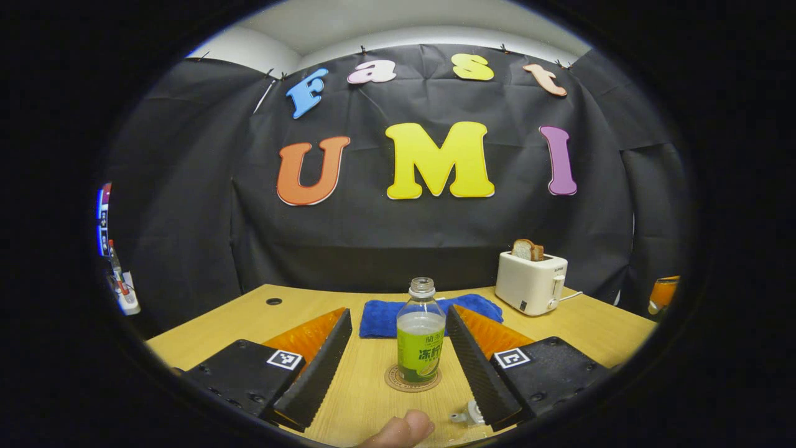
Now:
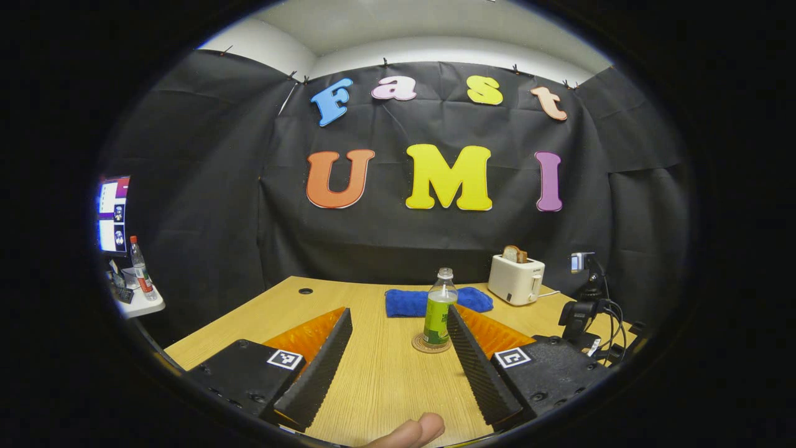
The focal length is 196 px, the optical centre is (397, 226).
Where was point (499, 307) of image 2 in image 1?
[510, 319]
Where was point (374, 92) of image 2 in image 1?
[350, 77]
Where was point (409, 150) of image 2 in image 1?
[388, 132]
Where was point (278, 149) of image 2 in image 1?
[251, 146]
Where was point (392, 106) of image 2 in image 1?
[369, 89]
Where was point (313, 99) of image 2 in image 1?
[288, 93]
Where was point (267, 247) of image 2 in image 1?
[242, 253]
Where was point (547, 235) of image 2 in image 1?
[562, 225]
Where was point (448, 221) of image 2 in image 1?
[441, 212]
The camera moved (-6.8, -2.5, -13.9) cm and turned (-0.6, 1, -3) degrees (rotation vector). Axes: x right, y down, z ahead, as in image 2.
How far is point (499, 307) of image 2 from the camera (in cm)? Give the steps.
Match in image 1: (510, 319)
Lens distortion: too large to triangulate
Estimated depth: about 51.5 cm
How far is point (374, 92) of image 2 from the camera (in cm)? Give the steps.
Match in image 1: (350, 77)
Lens distortion: too large to triangulate
Estimated depth: about 74.5 cm
